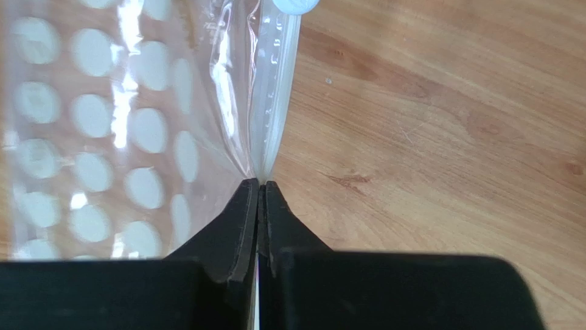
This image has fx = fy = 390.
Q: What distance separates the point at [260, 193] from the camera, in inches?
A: 5.0 inches
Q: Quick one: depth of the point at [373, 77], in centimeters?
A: 21.4 centimeters
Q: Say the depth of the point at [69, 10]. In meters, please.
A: 0.228 meters
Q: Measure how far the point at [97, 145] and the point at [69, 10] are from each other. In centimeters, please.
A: 8.8 centimeters
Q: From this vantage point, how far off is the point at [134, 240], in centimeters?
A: 27.5 centimeters
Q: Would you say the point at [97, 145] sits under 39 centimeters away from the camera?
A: Yes
